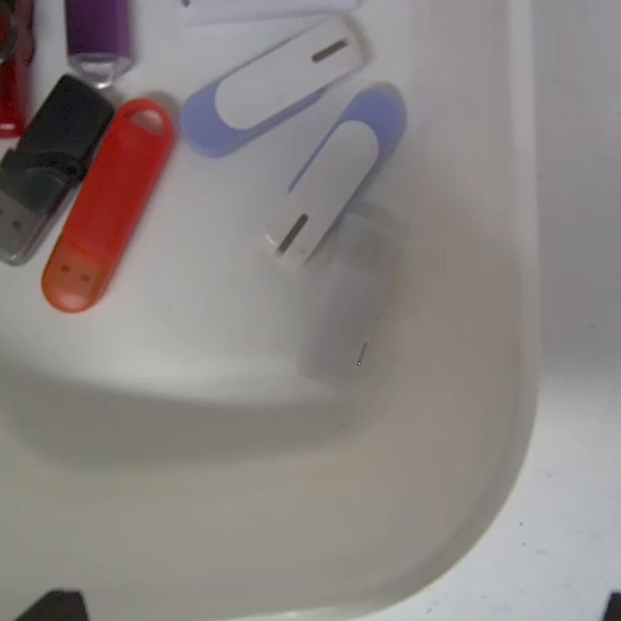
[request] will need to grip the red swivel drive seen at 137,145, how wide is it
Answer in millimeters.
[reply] Just about 19 millimeters.
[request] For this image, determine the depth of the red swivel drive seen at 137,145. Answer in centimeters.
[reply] About 16.4 centimeters.
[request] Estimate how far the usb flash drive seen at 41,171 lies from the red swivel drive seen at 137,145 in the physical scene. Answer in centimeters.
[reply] About 3.0 centimeters.
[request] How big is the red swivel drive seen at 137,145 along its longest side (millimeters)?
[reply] I make the red swivel drive seen at 137,145 about 65 millimeters.
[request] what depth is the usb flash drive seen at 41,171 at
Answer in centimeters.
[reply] Somewhere near 16.2 centimeters.
